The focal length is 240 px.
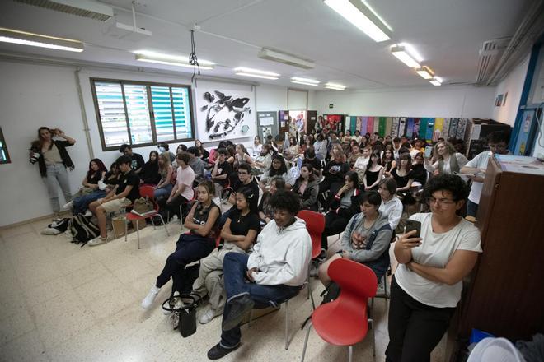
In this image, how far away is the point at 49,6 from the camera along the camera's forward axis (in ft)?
7.02

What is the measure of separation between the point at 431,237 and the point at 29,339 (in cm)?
354

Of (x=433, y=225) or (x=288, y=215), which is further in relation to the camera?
(x=288, y=215)

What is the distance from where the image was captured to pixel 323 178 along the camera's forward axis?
14.8ft

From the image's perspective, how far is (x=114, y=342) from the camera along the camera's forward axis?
221 centimetres

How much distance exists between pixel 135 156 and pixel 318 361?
5512 mm

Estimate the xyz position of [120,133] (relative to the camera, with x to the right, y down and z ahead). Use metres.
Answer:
(-3.74, -1.17, 5.94)

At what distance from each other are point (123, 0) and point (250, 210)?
245 cm

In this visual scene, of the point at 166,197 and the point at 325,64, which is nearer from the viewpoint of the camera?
the point at 166,197

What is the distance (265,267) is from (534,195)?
1815 millimetres

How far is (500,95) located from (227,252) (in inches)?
361

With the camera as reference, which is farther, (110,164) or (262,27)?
(110,164)

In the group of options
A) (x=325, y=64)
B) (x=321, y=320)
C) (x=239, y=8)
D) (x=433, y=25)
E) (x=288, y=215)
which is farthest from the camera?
(x=325, y=64)

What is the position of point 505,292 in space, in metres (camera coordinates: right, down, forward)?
(1.37, 0.65, 1.40)

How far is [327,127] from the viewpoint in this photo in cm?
1252

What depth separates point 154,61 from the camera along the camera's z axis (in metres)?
4.56

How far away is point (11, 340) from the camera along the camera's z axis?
88.4 inches

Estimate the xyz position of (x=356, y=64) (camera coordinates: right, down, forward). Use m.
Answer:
(1.91, -2.64, 5.43)

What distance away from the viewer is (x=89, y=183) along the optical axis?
4.85 m

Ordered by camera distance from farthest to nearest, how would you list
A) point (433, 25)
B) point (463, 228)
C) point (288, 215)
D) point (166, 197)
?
1. point (166, 197)
2. point (433, 25)
3. point (288, 215)
4. point (463, 228)

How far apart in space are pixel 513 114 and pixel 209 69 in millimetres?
6582

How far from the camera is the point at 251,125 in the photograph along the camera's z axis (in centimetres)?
938

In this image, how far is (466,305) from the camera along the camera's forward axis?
1514 millimetres
